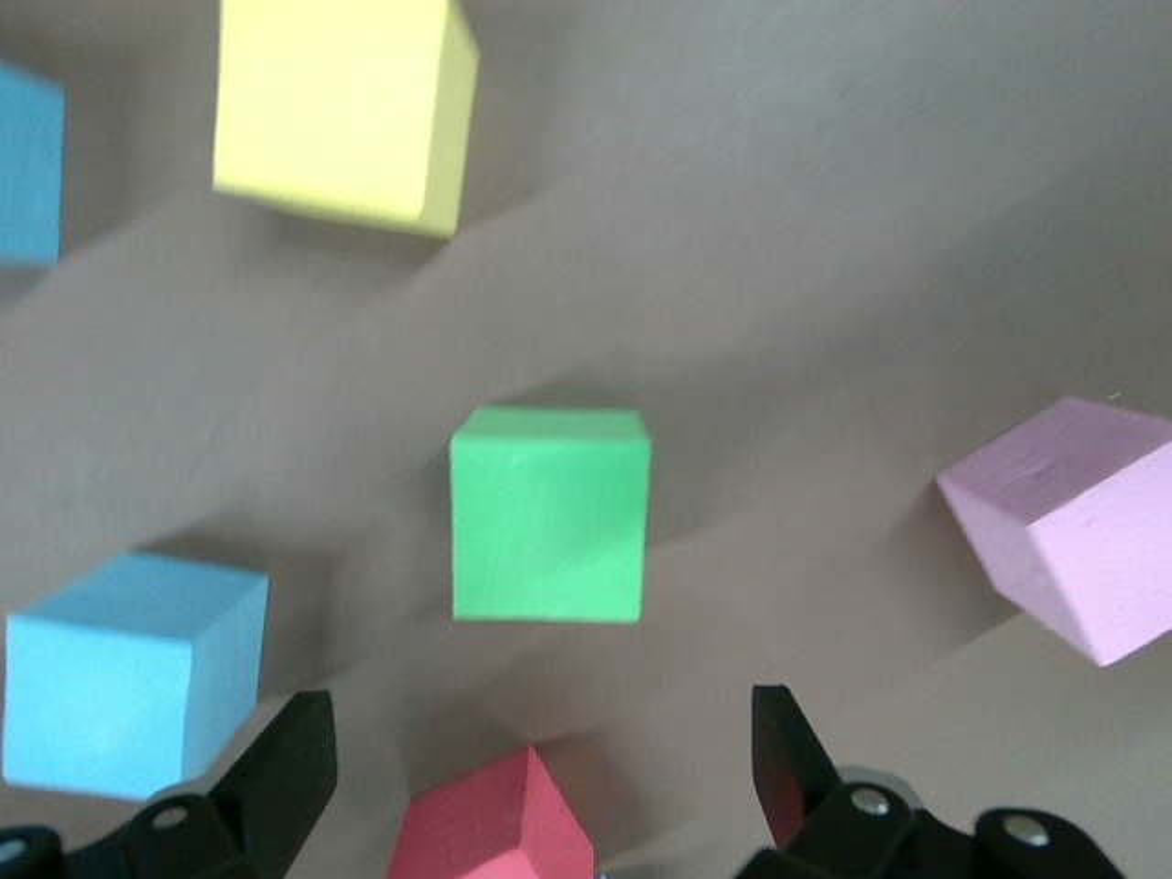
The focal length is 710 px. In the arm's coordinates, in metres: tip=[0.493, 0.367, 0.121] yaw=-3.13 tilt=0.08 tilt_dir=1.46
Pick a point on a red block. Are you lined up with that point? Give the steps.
Red block: pixel (495, 817)
Where the gripper would land: (556, 589)
Offset right in the image ≈ -0.027 m
Offset up in the image ≈ -0.102 m
Image right, in the arm's axes = (cos(yaw), sin(yaw)) = (cos(-3.13), sin(-3.13)) = (-1.000, -0.012)
Image up, in the arm's axes = (-sin(yaw), cos(yaw)) = (0.012, -1.000)
Move = offset right * image right + offset up * image up = -0.027 * (-1.000, -0.012) + (-0.102) * (0.012, -1.000) = (0.026, 0.102) m
Target = tip + move = (0.493, 0.367) + (0.026, 0.102) = (0.519, 0.469) m
Length of the move = sqrt(0.026^2 + 0.102^2) = 0.105 m
Lined up (within 0.02 m)? 0.105 >= 0.02, so no
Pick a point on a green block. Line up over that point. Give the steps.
Green block: pixel (548, 511)
Where the gripper would land: (556, 589)
Offset right in the image ≈ -0.002 m
Offset up in the image ≈ 0.026 m
Image right, in the arm's axes = (cos(yaw), sin(yaw)) = (cos(-3.13), sin(-3.13)) = (-1.000, -0.012)
Image up, in the arm's axes = (-sin(yaw), cos(yaw)) = (0.012, -1.000)
Move = offset right * image right + offset up * image up = -0.002 * (-1.000, -0.012) + 0.026 * (0.012, -1.000) = (0.002, -0.026) m
Target = tip + move = (0.493, 0.367) + (0.002, -0.026) = (0.495, 0.341) m
Length of the move = sqrt(0.002^2 + (-0.026)^2) = 0.026 m
Already lined up (within 0.02 m)? 0.026 >= 0.02, so no
